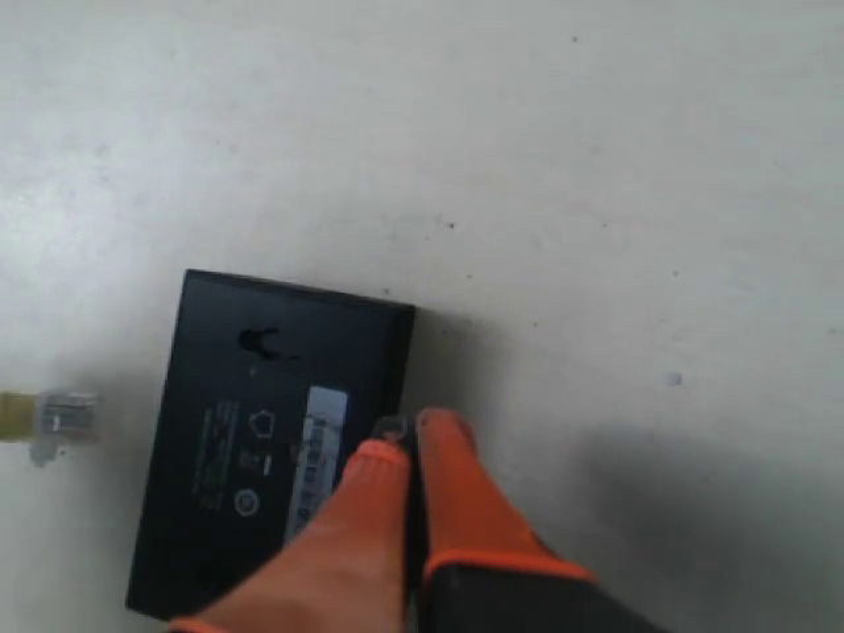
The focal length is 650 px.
Can you confirm the jaws are lined up with the plug at (66, 412) to within 2 in?
No
Advance the TCP 4.8 in along its approach direction: would it remain short of the plug at (66, 412)?
No
